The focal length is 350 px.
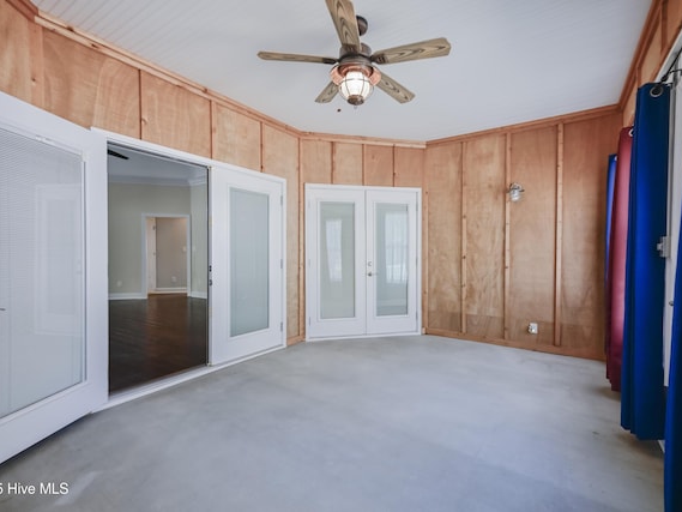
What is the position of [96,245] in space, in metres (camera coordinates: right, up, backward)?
(-1.87, 0.08, -2.73)

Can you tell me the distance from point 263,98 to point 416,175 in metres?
2.54

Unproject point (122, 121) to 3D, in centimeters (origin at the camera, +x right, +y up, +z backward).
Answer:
(-184, 113, -301)

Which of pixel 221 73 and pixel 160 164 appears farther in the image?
pixel 160 164

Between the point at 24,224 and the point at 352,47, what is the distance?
7.79ft

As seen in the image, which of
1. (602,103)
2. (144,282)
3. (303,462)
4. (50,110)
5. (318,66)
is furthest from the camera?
(144,282)

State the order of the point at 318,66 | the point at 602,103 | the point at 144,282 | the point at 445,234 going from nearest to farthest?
the point at 318,66
the point at 602,103
the point at 445,234
the point at 144,282

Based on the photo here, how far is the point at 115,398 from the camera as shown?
2979 mm

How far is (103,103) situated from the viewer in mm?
2886

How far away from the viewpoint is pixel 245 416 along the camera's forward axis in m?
2.76

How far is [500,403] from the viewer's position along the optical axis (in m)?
2.98

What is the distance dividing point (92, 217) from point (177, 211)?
6.96m

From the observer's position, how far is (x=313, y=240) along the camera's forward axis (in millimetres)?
5057

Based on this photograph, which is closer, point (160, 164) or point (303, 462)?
point (303, 462)

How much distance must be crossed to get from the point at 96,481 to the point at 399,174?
473 centimetres

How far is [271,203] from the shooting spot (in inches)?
178

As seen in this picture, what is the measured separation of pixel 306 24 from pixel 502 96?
91.5 inches

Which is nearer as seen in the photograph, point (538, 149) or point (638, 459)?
point (638, 459)

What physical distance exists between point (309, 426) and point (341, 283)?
108 inches

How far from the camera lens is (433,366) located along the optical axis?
392cm

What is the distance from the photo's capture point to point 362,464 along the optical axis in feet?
7.01

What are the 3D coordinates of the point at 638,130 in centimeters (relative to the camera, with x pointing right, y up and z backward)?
(190, 80, -225)

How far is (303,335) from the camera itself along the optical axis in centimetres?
502
